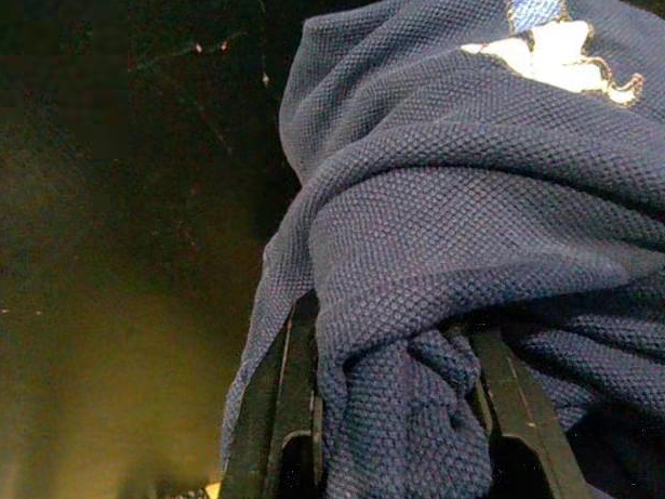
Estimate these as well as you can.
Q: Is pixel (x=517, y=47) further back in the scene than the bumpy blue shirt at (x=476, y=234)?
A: Yes.
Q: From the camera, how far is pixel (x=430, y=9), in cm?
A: 9 cm.
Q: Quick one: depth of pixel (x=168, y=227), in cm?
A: 17 cm.
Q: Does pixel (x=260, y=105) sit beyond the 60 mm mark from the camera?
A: Yes.
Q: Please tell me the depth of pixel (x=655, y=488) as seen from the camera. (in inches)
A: 4 in.
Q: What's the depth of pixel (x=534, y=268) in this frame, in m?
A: 0.07 m.
